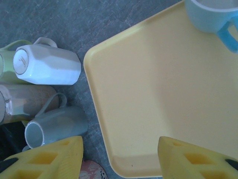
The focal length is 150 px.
Do the fingers need to come up or go down in the wrist cam's view to aim at the light blue mug @ (210,17)? Up
distance from fingertips to the green mug @ (7,61)? 31.6 centimetres
Tell me how much farther the gripper must advance to line up with the yellow tray @ (156,93). 16.3 centimetres
whats the distance gripper tips -> the white mug @ (48,65) 22.6 centimetres
how far in front of the tool tip is the tan speckled mug @ (26,101), along the approach 18.2 centimetres
Does the TCP fall short of the grey mug @ (56,128) after 7.3 centimetres along its heading? Yes
